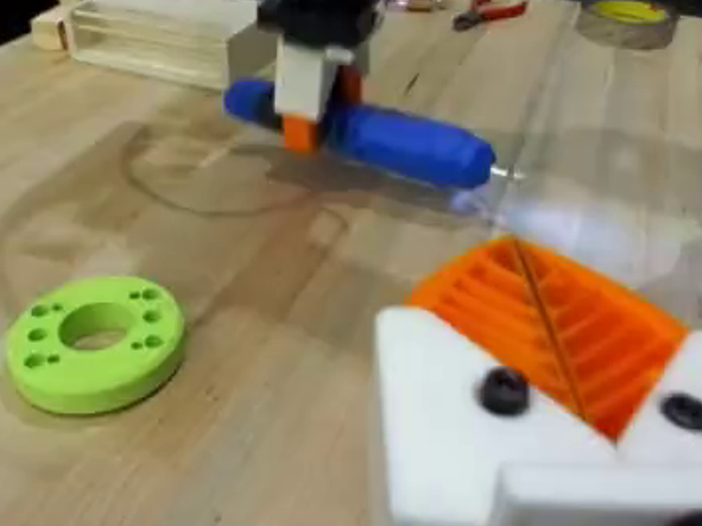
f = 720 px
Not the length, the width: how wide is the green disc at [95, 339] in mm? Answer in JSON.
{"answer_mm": 87}
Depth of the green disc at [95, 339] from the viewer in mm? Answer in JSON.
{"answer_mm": 390}
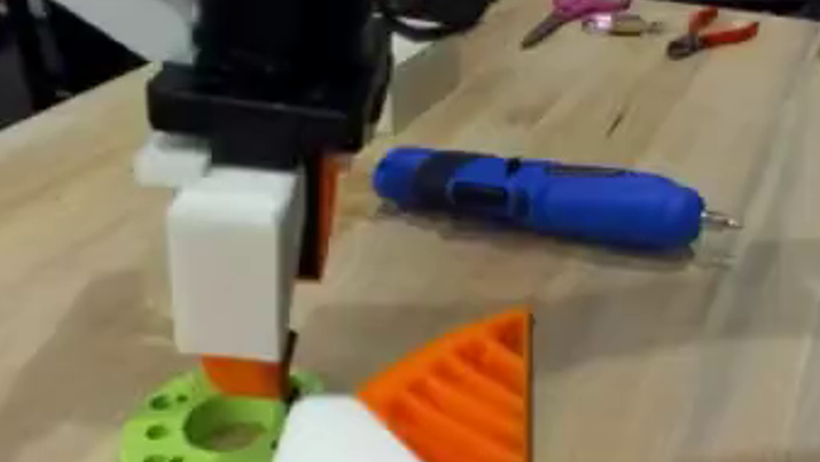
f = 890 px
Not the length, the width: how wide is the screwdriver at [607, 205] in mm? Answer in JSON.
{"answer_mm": 44}
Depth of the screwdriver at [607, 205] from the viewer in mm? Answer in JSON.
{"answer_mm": 514}
